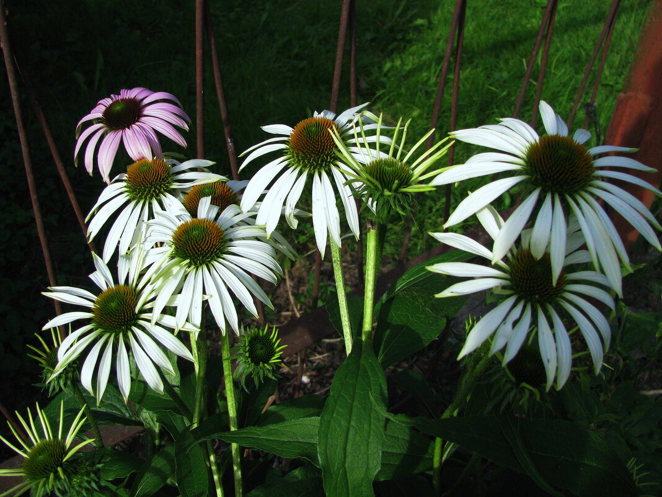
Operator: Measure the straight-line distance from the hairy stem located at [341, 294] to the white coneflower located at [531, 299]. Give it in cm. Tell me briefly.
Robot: Approximately 10.9 centimetres.
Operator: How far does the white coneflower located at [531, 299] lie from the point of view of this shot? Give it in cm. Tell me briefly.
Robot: Around 39.2 centimetres.
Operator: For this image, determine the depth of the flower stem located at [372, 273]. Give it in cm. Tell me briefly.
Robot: The camera is 42.7 centimetres from the flower stem located at [372, 273].
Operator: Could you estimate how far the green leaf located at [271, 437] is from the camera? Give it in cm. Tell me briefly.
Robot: Maybe 42.9 centimetres.
